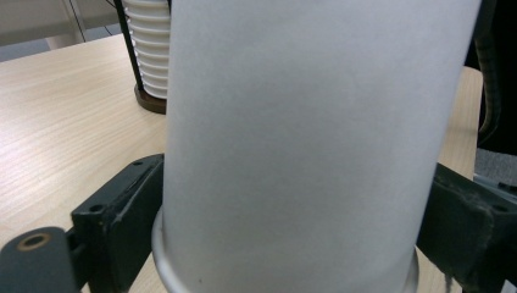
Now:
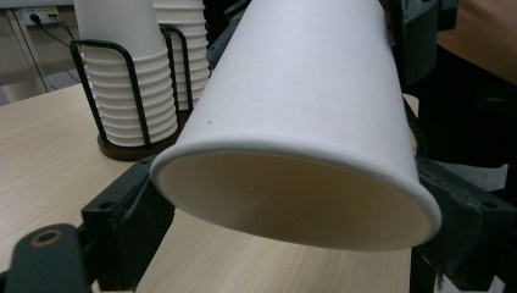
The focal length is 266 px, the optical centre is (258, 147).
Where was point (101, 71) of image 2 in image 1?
[142, 14]
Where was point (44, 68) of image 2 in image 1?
[84, 22]
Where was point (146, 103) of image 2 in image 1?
hidden
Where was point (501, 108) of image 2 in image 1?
out of view
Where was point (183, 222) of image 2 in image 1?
hidden
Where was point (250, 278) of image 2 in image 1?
hidden
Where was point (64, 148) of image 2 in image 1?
[102, 96]
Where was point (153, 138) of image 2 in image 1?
hidden
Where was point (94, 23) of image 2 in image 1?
out of view
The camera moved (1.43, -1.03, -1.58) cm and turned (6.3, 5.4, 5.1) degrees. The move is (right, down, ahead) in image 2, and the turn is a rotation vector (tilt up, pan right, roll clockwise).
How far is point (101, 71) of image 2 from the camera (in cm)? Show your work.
Same point in image 1: (142, 14)
Lens distortion: small
Corrected for the turn = (142, 14) rotated by (-6.3, -5.4, -5.1) degrees = (107, 55)
Shift in y = 55 − 71 = -16 px
Pixels from centre = 55 − 147 = -92 px
Depth = (focal length × move down − pixels from centre × move ahead) ÷ shift = (266 × (-1.03) − (-92) × (-1.58)) ÷ (-16) = (-273.98 − 145.36) ÷ (-16) = -419.34 ÷ (-16) = 26.2 cm
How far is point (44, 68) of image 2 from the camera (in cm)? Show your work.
Same point in image 1: (84, 22)
Lens distortion: small
Corrected for the turn = (84, 22) rotated by (-6.3, -5.4, -5.1) degrees = (45, 66)
Shift in y = 66 − 68 = -2 px, too small to triangulate
Estimated depth ≈ 137.6 cm
